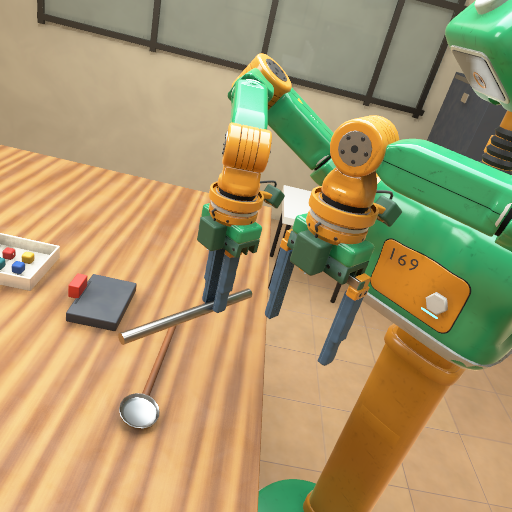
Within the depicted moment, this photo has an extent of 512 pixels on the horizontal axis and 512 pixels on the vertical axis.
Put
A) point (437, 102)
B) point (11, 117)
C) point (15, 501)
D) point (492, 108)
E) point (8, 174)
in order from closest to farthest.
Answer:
point (15, 501), point (8, 174), point (492, 108), point (437, 102), point (11, 117)

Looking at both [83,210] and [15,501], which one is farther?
[83,210]

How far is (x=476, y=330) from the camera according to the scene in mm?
573

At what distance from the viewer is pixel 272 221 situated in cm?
320.2

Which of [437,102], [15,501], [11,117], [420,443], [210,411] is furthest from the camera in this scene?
[11,117]

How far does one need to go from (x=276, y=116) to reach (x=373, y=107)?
2.37 m

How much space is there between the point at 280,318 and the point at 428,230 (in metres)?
1.69

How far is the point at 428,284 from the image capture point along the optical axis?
605mm

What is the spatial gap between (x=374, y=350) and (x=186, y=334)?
5.154 ft

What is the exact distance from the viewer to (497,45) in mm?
450

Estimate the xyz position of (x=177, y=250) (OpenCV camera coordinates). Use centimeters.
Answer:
(-19.1, -1.3, 107.3)

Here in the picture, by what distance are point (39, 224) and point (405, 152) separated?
3.002 feet

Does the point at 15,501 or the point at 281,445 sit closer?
the point at 15,501

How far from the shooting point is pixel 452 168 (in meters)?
0.36

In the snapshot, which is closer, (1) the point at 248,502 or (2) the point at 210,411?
(1) the point at 248,502

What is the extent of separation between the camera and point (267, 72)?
2.097 feet

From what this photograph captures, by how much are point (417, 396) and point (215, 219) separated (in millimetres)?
578

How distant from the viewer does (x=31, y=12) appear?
2643mm

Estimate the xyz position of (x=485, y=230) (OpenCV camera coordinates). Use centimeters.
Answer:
(18.8, -2.1, 36.0)

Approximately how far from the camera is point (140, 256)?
3.328 feet

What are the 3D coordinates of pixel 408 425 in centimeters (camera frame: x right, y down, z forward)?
(31.1, 34.6, 89.8)

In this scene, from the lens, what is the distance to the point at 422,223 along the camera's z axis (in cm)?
59.3

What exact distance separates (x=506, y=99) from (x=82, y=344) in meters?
0.71
